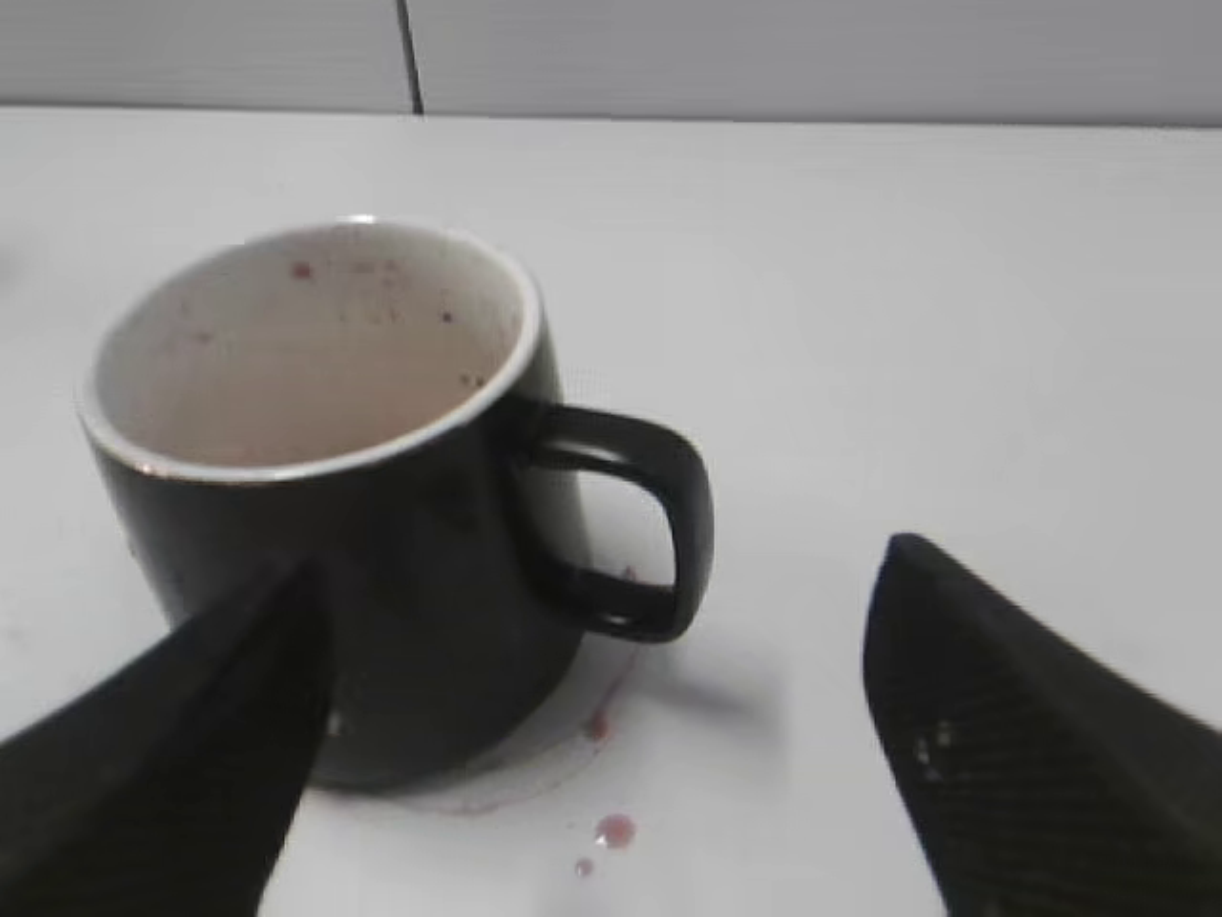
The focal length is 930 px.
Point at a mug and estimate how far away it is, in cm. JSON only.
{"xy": [329, 400], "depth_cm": 21.8}
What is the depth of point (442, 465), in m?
0.148
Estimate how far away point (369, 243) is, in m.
0.198
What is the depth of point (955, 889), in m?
0.100
